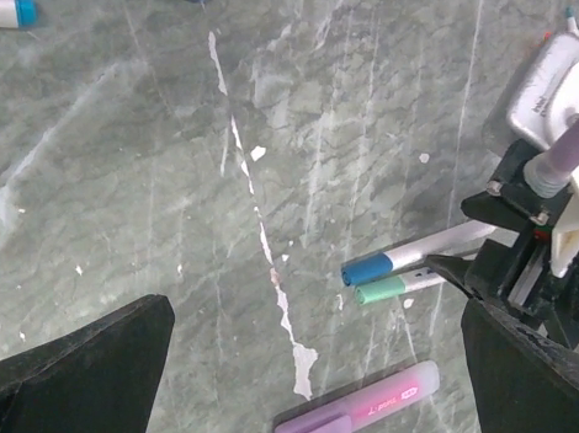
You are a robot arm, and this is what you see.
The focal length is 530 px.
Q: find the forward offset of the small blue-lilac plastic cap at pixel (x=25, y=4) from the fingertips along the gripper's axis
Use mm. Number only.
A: 129
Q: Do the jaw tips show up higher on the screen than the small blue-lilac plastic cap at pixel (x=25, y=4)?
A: no
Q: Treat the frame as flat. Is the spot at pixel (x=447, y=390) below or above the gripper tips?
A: below
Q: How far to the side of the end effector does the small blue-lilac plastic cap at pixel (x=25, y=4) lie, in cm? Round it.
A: left by 12
